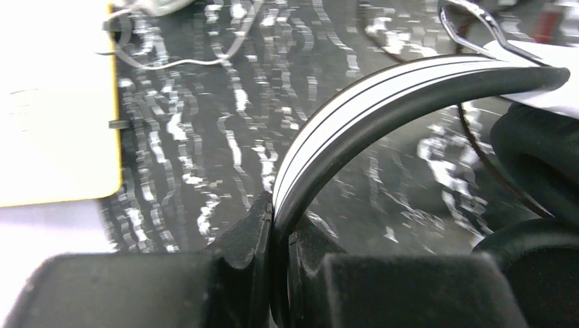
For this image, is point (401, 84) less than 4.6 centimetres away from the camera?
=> No.
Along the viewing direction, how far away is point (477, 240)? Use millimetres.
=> I'd estimate 280 millimetres.
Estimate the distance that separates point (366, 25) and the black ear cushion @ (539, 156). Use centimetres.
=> Around 23.7 centimetres, point to point.
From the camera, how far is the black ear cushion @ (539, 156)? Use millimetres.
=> The camera is 118 millimetres from the black ear cushion @ (539, 156).
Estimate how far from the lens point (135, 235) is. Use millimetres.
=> Around 522 millimetres.
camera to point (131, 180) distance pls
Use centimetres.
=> Point (131, 180) sits about 51.1 centimetres away.
